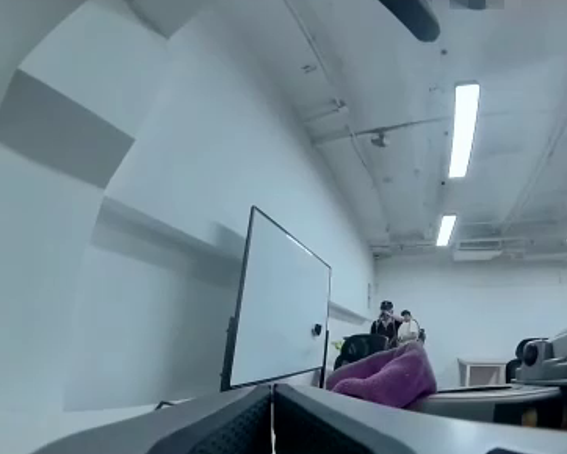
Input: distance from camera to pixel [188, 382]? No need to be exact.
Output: 38in
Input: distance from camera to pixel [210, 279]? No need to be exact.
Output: 49in
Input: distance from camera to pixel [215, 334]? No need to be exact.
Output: 47in
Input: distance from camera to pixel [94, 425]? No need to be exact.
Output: 15in
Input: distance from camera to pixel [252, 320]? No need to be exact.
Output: 41in
